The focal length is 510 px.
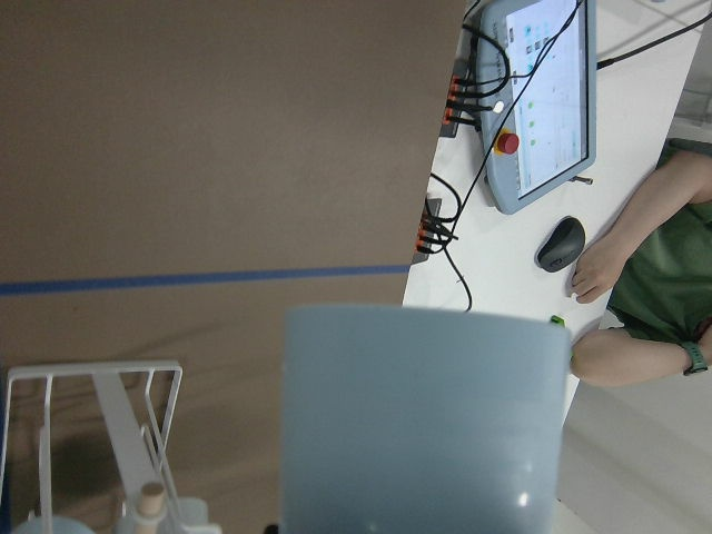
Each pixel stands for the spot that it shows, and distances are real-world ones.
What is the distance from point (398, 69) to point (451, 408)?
434 mm

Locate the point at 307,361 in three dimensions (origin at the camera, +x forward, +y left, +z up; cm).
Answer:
(12.3, 1.2, -2.3)

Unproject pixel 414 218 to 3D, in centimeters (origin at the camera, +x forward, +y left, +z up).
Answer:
(56.8, -6.3, 5.2)

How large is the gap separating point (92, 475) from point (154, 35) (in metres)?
0.38

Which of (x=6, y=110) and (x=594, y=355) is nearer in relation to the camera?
(x=6, y=110)

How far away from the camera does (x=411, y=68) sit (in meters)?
0.50

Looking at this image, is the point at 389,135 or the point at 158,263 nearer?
the point at 158,263

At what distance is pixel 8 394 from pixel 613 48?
0.91 meters

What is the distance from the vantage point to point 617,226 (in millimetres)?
1000

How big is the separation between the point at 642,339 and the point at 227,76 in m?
1.04

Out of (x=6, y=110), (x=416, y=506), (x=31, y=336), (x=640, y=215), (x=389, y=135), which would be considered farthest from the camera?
(x=640, y=215)

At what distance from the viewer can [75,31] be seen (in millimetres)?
339

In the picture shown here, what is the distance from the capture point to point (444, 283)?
789 mm

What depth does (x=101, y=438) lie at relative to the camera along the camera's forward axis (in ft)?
1.50

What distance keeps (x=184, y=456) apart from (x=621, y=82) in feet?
2.82

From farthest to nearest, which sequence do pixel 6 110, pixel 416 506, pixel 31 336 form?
pixel 31 336, pixel 6 110, pixel 416 506

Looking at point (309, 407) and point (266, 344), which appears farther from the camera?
point (266, 344)

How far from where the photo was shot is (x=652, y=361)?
3.431 ft

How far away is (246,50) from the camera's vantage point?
15.93 inches

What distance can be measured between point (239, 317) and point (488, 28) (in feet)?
1.50

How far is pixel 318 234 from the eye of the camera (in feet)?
1.66

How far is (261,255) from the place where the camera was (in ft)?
1.57

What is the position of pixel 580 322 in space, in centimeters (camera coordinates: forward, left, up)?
(107.8, -46.7, -11.9)
